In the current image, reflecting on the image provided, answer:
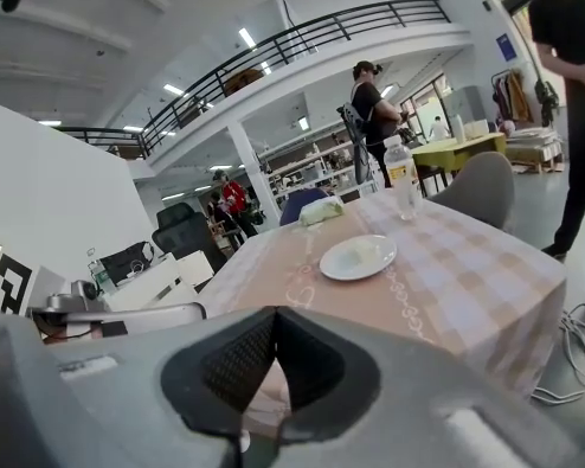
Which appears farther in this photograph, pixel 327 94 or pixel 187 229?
pixel 327 94

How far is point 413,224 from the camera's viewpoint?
0.367 m

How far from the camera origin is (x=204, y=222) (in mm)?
1493

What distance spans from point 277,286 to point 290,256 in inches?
5.09

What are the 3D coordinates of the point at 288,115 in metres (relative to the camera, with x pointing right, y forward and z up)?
(-0.061, 3.727, 2.809)

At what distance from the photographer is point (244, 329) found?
0.257ft

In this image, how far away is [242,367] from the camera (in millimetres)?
73

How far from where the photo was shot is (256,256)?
23.25 inches

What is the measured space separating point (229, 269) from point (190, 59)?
15.440 feet

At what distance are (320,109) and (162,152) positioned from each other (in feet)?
12.481

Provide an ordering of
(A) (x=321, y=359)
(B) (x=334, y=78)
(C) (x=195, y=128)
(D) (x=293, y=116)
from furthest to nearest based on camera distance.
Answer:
1. (D) (x=293, y=116)
2. (C) (x=195, y=128)
3. (B) (x=334, y=78)
4. (A) (x=321, y=359)

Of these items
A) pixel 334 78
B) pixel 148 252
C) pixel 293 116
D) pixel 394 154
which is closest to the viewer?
pixel 394 154

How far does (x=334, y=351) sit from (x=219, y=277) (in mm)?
530

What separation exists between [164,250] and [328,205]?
1357 millimetres

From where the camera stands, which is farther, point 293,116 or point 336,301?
point 293,116

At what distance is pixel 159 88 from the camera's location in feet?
8.796

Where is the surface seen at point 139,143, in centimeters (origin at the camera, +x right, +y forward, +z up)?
(-370.9, 312.6, 212.7)

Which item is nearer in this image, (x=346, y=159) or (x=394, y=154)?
(x=394, y=154)

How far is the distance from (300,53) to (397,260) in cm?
393.3

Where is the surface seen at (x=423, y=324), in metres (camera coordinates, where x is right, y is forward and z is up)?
(0.146, 0.170, -0.102)

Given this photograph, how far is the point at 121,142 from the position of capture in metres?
2.792

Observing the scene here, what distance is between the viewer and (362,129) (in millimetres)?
1505

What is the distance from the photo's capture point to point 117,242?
126.0 cm
